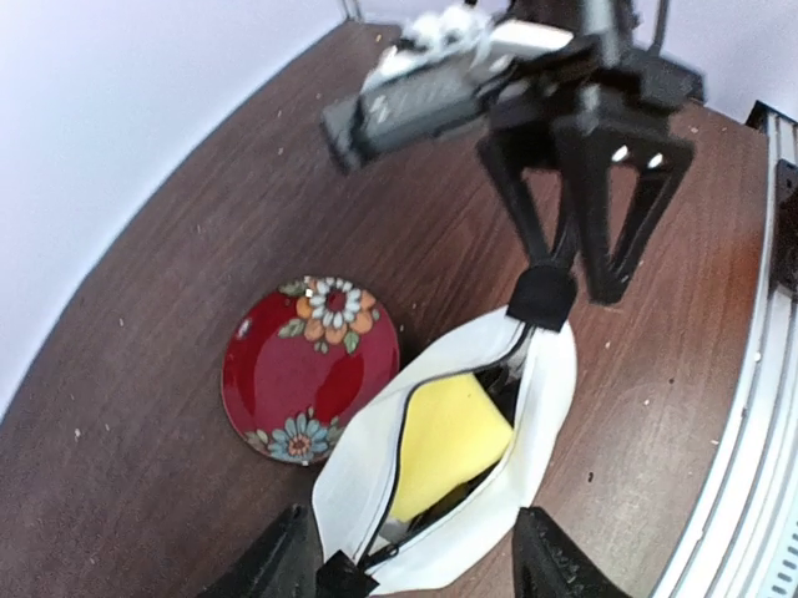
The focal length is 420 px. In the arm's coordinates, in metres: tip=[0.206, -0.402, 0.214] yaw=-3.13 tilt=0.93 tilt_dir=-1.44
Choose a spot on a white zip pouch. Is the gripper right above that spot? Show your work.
White zip pouch: pixel (408, 555)
Where the gripper would land: (452, 523)
Offset right in the picture ≈ -0.023 m
Offset up in the picture ≈ -0.018 m
Picture right, in the arm's axes = (cos(yaw), sin(yaw)) = (cos(-3.13), sin(-3.13)) = (-1.000, -0.012)
Picture up, in the arm's axes = (-sin(yaw), cos(yaw)) = (0.012, -1.000)
Move = offset right × picture right + offset up × picture up = -0.023 × (-1.000, -0.012) + (-0.018) × (0.012, -1.000) = (0.023, 0.018) m
Target = tip + move = (0.206, -0.402) + (0.023, 0.018) = (0.229, -0.384) m
Distance to move = √(0.023² + 0.018²) = 0.029 m
Lined up (within 0.02 m)? 0.029 ≥ 0.02, so no
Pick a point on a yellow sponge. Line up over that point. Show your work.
Yellow sponge: pixel (458, 435)
Where the gripper would land: (452, 523)
Offset right in the picture ≈ 0.005 m
Offset up in the picture ≈ 0.048 m
Picture right, in the arm's axes = (cos(yaw), sin(yaw)) = (cos(-3.13), sin(-3.13)) = (-1.000, -0.012)
Picture up, in the arm's axes = (-sin(yaw), cos(yaw)) = (0.012, -1.000)
Move = offset right × picture right + offset up × picture up = 0.005 × (-1.000, -0.012) + 0.048 × (0.012, -1.000) = (-0.004, -0.048) m
Target = tip + move = (0.206, -0.402) + (-0.004, -0.048) = (0.202, -0.450) m
Distance to move = √((-0.004)² + (-0.048)²) = 0.048 m
Lined up before moving (within 0.02 m)? 0.048 ≥ 0.02, so no
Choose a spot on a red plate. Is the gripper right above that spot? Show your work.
Red plate: pixel (312, 355)
Where the gripper would land: (452, 523)
Offset right in the picture ≈ -0.115 m
Offset up in the picture ≈ 0.130 m
Picture right, in the arm's axes = (cos(yaw), sin(yaw)) = (cos(-3.13), sin(-3.13)) = (-1.000, -0.012)
Picture up, in the arm's axes = (-sin(yaw), cos(yaw)) = (0.012, -1.000)
Move = offset right × picture right + offset up × picture up = -0.115 × (-1.000, -0.012) + 0.130 × (0.012, -1.000) = (0.117, -0.129) m
Target = tip + move = (0.206, -0.402) + (0.117, -0.129) = (0.323, -0.531) m
Distance to move = √(0.117² + (-0.129)²) = 0.174 m
Lined up (within 0.02 m)? 0.174 ≥ 0.02, so no
